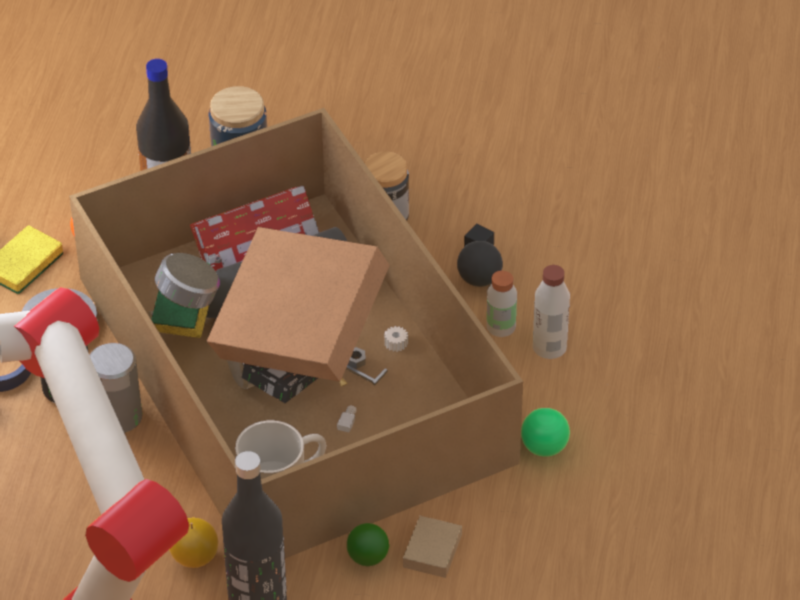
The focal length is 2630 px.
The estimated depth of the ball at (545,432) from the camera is 3.55 m.
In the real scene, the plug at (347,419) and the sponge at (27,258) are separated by 0.56 m, point to point.
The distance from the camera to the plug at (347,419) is 3.63 m.
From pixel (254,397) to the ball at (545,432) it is 0.42 m.
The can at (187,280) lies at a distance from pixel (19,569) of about 0.46 m.
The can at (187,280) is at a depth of 3.60 m.
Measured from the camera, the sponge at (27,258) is 3.83 m away.
